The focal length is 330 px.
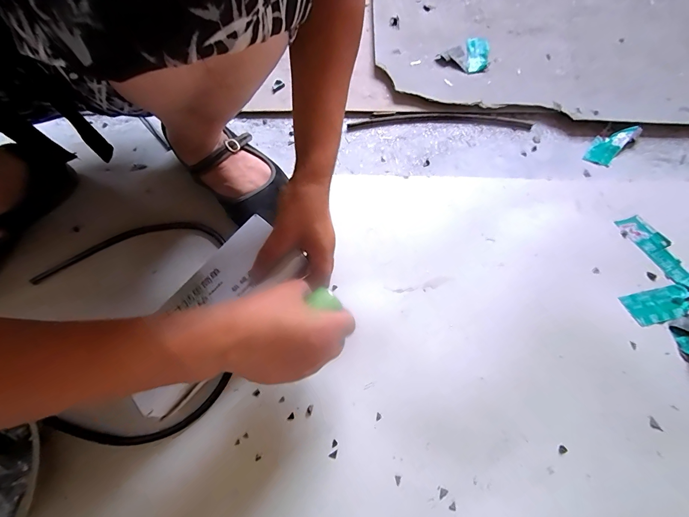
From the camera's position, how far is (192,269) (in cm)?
44.1

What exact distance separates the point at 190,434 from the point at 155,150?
1.425 ft

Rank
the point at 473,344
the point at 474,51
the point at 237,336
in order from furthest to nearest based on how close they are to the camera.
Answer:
the point at 474,51
the point at 473,344
the point at 237,336

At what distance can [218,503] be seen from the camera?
339 mm

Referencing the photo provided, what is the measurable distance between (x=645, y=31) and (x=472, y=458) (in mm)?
848

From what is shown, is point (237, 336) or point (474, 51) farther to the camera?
point (474, 51)

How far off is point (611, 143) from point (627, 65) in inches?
9.22

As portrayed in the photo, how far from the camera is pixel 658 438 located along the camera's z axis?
0.367m

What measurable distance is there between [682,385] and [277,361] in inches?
18.82

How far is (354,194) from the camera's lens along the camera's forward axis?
499 mm

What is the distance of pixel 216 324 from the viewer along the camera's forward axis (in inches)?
9.13

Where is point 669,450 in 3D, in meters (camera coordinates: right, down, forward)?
(0.359, 0.212, 0.362)

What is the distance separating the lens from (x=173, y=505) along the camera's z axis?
33.8 cm

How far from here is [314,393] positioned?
0.378 m

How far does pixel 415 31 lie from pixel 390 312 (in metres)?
0.556

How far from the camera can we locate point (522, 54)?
0.607m

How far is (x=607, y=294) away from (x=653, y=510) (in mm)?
236

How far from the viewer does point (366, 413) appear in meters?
0.371

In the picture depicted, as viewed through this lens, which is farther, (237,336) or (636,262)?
(636,262)

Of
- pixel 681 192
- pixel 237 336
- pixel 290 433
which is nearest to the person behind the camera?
pixel 237 336

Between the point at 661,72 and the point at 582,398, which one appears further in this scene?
the point at 661,72

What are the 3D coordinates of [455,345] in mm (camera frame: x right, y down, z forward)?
(136, 107, 402)

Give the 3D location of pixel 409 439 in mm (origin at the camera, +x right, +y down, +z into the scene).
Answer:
(72, 200, 363)
